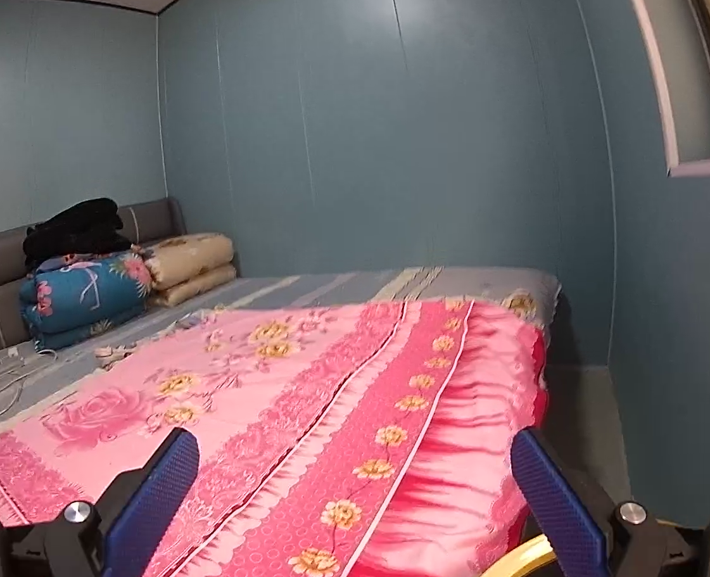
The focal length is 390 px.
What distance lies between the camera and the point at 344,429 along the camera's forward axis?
602mm

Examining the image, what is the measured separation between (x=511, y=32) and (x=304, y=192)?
4.406ft

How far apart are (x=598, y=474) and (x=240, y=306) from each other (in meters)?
1.50

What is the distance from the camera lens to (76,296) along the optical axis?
1.35m

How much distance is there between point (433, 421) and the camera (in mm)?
584

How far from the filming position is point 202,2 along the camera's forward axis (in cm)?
205.5

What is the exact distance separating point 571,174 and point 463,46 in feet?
2.45

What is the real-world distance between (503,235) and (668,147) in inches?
40.20

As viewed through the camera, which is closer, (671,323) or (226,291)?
(671,323)

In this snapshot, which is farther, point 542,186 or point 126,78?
point 126,78

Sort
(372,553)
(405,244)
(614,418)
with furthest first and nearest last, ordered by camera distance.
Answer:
(405,244)
(614,418)
(372,553)

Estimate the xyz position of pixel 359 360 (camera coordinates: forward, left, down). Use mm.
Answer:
(844, -10, 156)

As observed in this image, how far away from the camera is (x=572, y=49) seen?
1256mm

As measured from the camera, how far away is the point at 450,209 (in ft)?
5.65

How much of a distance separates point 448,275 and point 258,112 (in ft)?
4.74

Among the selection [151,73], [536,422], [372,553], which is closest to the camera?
[372,553]

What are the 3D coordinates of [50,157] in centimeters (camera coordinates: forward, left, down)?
(174.4, 184.9, -84.8)

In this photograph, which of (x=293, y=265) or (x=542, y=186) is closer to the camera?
(x=542, y=186)

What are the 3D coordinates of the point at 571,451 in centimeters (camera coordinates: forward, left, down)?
(105.2, -71.4, 52.2)

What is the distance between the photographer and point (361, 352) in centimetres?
88.4

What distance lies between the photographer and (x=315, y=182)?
201.6cm

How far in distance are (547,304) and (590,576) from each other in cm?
135.9

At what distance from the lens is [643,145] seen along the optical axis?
841 mm
